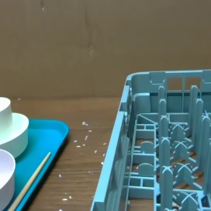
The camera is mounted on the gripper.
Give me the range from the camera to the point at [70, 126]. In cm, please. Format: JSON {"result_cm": 52.0}
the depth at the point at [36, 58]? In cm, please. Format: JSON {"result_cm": 62.5}
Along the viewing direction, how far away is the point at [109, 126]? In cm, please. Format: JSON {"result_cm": 50.6}
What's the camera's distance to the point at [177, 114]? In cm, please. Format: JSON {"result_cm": 47.4}
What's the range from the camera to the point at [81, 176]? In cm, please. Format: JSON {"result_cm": 37.8}
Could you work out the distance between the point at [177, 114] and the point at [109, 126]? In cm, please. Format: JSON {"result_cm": 13.3}
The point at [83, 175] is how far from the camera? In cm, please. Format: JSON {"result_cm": 37.9}
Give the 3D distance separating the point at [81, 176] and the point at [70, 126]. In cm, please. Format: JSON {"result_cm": 16.0}
